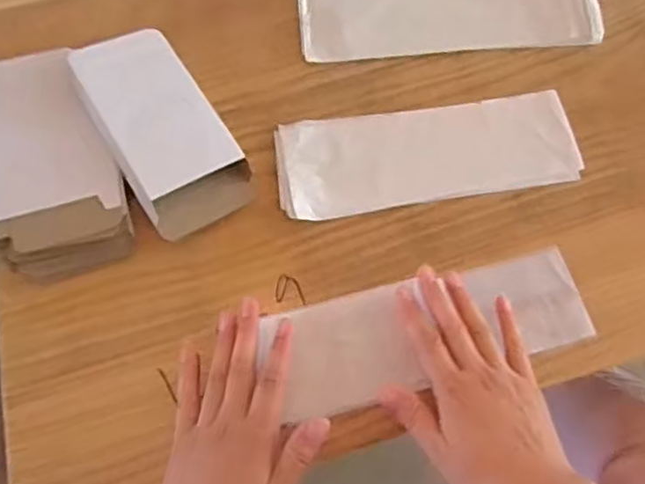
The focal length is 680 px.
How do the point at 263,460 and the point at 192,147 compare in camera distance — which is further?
the point at 192,147

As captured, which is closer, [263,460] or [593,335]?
[263,460]

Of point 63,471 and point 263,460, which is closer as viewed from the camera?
point 263,460

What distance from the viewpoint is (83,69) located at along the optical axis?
0.58 metres

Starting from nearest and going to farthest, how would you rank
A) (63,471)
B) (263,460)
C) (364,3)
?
(263,460) < (63,471) < (364,3)

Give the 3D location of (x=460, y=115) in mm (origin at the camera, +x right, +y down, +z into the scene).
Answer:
(124, -113, 586)

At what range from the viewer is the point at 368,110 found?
23.35 inches

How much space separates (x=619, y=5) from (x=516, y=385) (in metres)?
0.40

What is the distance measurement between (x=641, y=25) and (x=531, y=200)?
22.5 cm

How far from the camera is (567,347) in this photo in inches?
20.06

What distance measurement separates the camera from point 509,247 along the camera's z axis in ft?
1.79

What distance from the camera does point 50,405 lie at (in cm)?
52.7

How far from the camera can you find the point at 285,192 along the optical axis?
563 millimetres

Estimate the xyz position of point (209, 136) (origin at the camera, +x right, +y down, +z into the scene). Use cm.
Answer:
(-9.2, -8.9, 56.8)

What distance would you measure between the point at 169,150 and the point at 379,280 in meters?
0.20

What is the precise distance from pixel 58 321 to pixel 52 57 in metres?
0.22

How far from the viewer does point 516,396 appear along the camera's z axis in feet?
1.50

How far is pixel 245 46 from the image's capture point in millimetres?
621

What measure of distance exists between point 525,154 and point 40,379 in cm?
42.4

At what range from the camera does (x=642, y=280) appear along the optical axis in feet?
1.75

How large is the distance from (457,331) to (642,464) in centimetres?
16.3

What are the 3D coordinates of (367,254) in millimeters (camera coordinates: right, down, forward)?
(38, 9, 550)

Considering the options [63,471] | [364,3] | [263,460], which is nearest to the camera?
[263,460]
